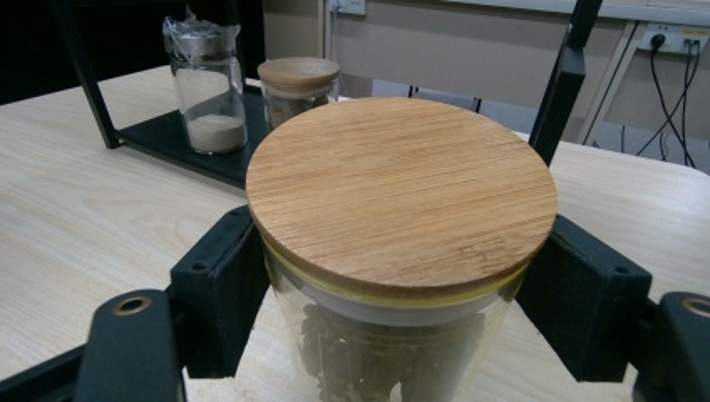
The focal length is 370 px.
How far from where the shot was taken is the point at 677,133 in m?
1.313

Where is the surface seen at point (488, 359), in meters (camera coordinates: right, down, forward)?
(0.072, 0.086, 0.196)

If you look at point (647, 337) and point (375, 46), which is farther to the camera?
point (375, 46)

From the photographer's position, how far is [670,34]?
1.198 meters

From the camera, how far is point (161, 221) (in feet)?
0.916

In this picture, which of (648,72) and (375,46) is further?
(375,46)

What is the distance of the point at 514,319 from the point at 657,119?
5.137 feet

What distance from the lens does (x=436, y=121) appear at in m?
0.082

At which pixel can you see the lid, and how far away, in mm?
[402, 188], 65 mm

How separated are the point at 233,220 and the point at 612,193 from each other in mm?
388

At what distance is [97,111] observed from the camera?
1.149 ft

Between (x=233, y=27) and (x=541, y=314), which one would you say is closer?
(x=541, y=314)

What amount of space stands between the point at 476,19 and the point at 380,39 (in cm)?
40.9

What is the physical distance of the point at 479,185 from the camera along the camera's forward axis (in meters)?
0.066

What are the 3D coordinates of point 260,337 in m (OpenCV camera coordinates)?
(-0.052, 0.075, 0.201)

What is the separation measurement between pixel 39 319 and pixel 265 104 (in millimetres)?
205

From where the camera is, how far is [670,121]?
1.315 m

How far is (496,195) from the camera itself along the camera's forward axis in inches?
2.54
